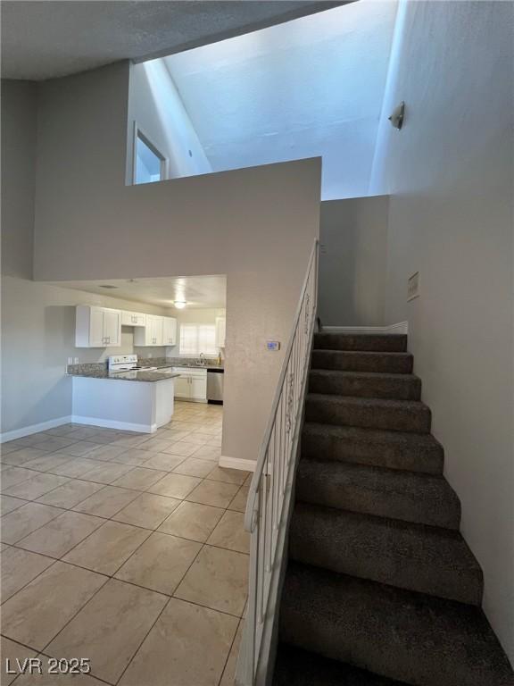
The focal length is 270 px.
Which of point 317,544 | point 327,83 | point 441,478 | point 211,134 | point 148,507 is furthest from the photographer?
point 211,134

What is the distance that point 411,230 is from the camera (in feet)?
9.05

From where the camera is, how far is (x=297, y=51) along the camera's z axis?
14.4 feet

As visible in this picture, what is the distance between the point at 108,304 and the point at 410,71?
5.79 meters

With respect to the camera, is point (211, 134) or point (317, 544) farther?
point (211, 134)

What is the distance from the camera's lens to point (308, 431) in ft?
6.57

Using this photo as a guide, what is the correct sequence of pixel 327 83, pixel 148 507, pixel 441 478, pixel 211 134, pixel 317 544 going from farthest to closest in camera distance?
1. pixel 211 134
2. pixel 327 83
3. pixel 148 507
4. pixel 441 478
5. pixel 317 544

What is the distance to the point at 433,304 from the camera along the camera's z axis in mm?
2119

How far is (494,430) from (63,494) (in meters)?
3.44

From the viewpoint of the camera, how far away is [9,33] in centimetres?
310

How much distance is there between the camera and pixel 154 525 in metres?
2.20

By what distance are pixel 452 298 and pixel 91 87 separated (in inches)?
220

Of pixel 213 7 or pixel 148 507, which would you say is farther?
pixel 213 7

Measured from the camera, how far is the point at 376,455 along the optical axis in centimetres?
186

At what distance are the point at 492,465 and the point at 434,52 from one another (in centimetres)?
315

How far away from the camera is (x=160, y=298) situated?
563 centimetres

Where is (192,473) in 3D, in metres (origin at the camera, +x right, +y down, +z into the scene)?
(-0.74, 1.50, 3.08)

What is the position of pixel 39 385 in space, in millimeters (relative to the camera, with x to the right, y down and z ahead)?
(-3491, 681, 4320)

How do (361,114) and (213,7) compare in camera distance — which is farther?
(361,114)

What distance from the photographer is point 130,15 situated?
314 centimetres

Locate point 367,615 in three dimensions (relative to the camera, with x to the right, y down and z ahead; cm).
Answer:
(50, 123, 122)

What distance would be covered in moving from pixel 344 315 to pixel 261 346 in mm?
2009

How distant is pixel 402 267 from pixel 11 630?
13.6ft
